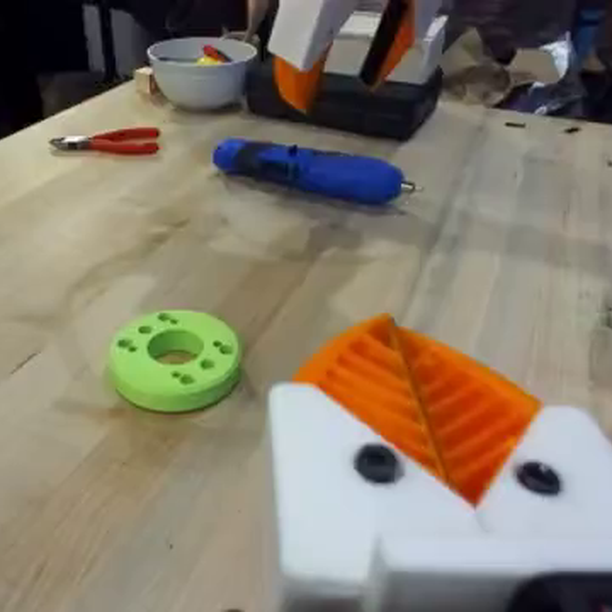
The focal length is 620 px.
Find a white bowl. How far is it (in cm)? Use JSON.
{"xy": [203, 70], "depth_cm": 80.4}
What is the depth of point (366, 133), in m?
0.796
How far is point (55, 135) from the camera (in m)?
0.794
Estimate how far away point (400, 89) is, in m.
0.766
